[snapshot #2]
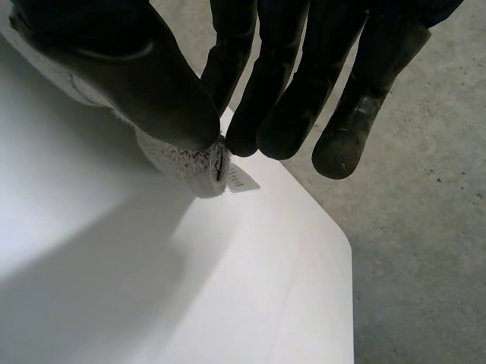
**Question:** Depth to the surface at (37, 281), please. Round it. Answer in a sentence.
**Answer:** The distance between the lens and the surface at (37, 281) is 0.20 m.

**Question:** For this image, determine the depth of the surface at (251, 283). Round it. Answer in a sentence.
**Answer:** The surface at (251, 283) appears at a camera distance of 0.33 m.

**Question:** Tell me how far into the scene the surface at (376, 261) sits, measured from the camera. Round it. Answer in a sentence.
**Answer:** Looking through the camera, the surface at (376, 261) is about 0.66 m away.

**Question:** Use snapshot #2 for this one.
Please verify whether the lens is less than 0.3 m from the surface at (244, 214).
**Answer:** No

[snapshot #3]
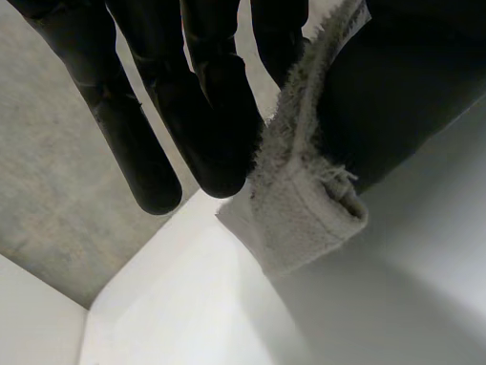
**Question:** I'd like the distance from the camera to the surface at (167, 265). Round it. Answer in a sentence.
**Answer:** From the viewpoint of this photo, the surface at (167, 265) is 0.48 m away.

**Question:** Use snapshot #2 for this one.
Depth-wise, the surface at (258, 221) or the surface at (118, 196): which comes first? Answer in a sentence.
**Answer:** Comparing how far the surface at (258, 221) and the surface at (118, 196) are from the camera, the nearer is the surface at (118, 196).

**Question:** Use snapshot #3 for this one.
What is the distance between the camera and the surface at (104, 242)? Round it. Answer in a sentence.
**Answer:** The estimated depth of the surface at (104, 242) from the camera is 0.61 m.

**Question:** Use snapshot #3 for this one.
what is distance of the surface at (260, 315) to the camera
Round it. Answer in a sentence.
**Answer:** Seen from the camera, the surface at (260, 315) lies at a depth of 0.28 m.

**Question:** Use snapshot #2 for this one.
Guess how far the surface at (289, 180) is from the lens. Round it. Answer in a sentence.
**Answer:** From the look of it, the surface at (289, 180) is 0.62 m from the camera.

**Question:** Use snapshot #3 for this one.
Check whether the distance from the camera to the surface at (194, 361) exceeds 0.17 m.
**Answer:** Yes

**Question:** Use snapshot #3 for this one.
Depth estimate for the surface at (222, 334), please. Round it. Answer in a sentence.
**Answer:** The surface at (222, 334) lies at roughly 0.30 m from the camera.

